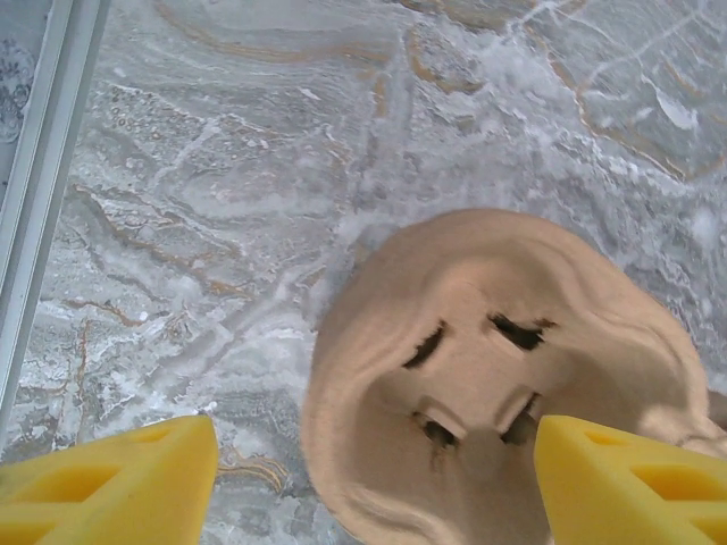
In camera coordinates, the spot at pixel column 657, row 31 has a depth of 26.2 centimetres.
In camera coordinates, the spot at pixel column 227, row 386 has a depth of 25.1 centimetres.
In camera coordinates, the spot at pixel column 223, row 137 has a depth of 25.4 centimetres.
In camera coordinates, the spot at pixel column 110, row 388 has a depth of 24.9 centimetres.
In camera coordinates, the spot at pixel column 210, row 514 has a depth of 24.9 centimetres.
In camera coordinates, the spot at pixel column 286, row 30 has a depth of 25.6 centimetres.
